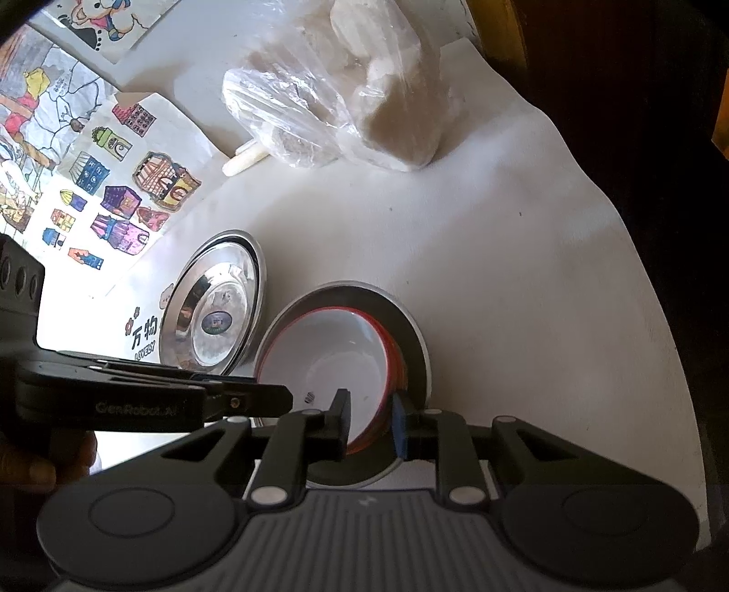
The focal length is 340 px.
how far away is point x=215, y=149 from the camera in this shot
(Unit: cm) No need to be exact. Approx. 38 cm
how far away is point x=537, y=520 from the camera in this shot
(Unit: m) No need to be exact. Approx. 0.05 m
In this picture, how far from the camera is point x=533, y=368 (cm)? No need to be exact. Approx. 19 cm
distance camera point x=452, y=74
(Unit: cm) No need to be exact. Approx. 29 cm
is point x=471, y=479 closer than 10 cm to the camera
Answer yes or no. Yes
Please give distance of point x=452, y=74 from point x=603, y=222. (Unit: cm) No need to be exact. Approx. 24 cm
